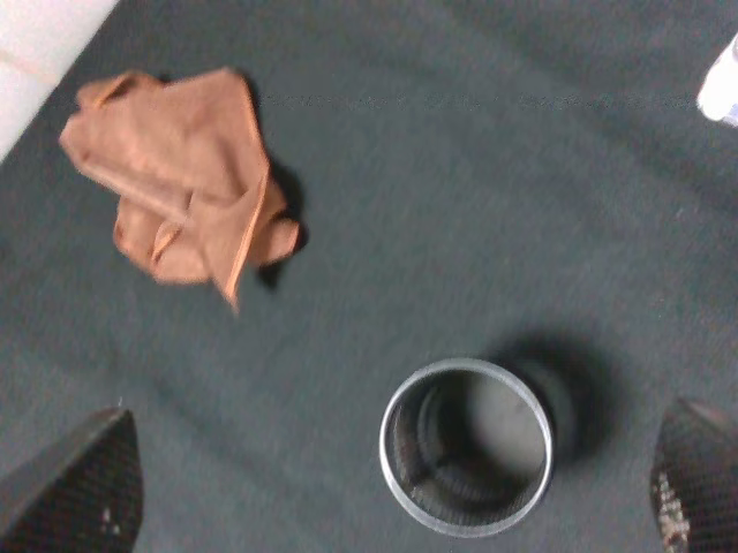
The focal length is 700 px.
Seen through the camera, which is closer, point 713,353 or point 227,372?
point 713,353

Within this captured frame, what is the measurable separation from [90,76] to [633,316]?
43.9 centimetres

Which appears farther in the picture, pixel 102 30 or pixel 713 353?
pixel 102 30

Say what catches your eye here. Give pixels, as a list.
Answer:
- mesh cup (467, 462)

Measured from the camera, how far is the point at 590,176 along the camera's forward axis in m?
0.441

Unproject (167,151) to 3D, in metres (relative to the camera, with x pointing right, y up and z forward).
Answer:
(-0.139, 0.084, 0.488)

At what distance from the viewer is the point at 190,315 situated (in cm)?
50.9

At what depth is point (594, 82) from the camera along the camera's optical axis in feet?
1.467

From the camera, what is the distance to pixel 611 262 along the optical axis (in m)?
0.432

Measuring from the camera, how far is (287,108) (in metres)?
0.506

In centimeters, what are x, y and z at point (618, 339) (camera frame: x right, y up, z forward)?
(15.1, -4.0, 42.6)

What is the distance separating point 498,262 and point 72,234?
327 millimetres

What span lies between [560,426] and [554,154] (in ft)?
0.559

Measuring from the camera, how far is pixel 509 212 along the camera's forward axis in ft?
1.487

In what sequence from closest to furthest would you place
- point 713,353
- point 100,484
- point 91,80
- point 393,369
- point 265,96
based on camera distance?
point 100,484 → point 713,353 → point 393,369 → point 265,96 → point 91,80

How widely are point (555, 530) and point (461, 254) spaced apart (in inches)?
7.00

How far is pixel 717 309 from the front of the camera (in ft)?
1.355

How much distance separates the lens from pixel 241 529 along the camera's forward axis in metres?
0.480
